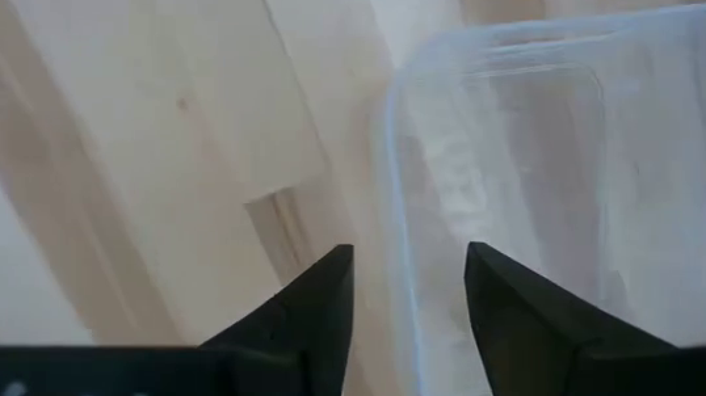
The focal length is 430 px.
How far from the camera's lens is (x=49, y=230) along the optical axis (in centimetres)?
19.5

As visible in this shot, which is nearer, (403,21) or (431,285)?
(403,21)

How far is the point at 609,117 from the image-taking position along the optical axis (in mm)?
215

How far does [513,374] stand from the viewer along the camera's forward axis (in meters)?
0.079

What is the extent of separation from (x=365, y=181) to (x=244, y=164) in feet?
0.187

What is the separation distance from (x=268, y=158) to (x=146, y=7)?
8.0 centimetres

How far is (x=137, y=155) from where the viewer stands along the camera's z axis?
0.632 ft

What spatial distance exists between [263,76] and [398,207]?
8.8cm

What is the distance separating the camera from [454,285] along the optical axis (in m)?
0.224

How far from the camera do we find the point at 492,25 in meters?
0.198

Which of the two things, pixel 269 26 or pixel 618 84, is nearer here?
pixel 269 26

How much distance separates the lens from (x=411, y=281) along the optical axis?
22.1 cm

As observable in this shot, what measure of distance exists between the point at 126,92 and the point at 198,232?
6.9 cm

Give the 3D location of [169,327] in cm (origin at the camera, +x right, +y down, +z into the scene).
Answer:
(-8.8, 6.3, 21.1)

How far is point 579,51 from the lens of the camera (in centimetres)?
20.6

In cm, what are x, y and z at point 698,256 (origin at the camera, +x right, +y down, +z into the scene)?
(20.2, 3.4, 23.9)

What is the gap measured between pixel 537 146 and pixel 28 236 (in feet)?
0.797

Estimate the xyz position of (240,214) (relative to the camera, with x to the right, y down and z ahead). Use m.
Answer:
(-0.052, 0.008, 0.204)

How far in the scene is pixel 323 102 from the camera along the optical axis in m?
0.197

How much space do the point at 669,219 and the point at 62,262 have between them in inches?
12.32
